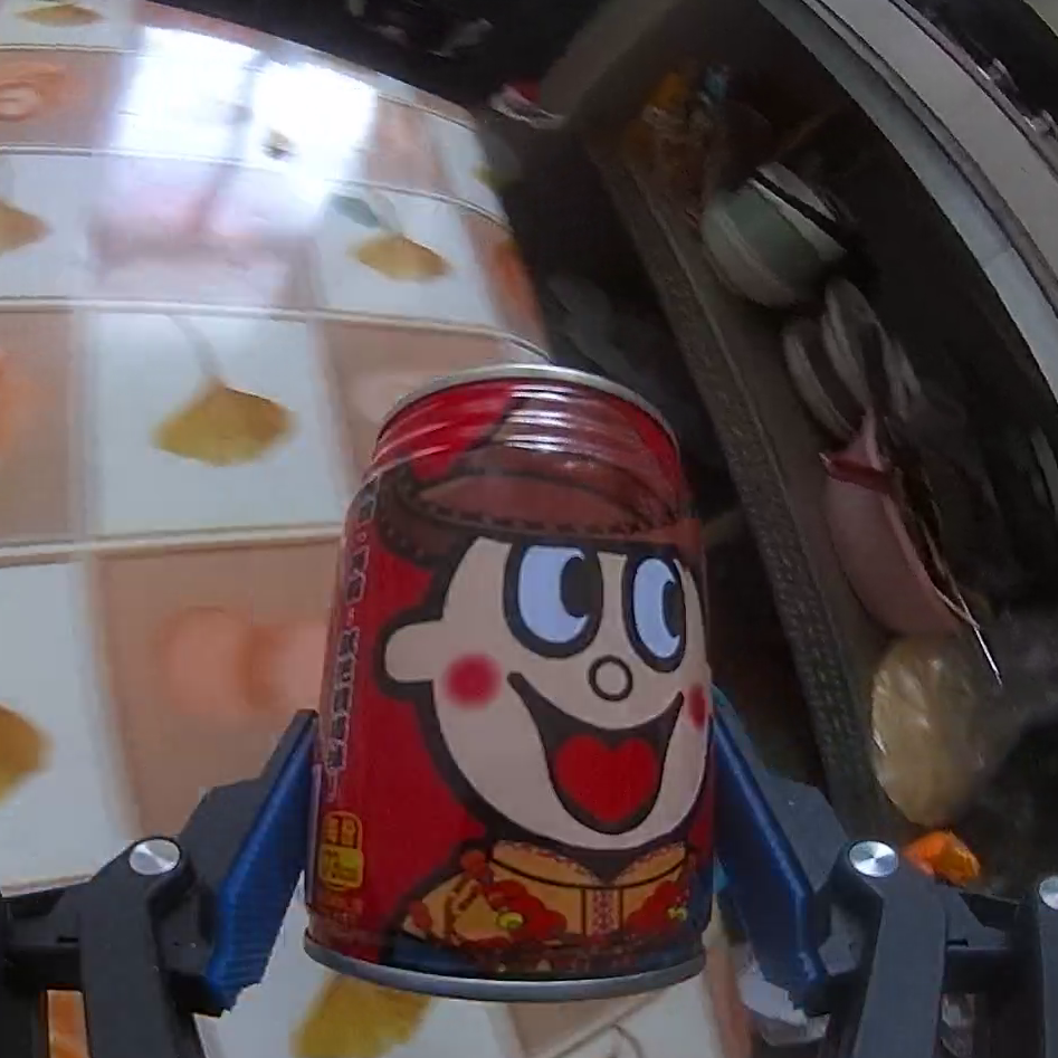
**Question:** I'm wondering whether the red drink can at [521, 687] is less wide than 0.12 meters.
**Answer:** yes

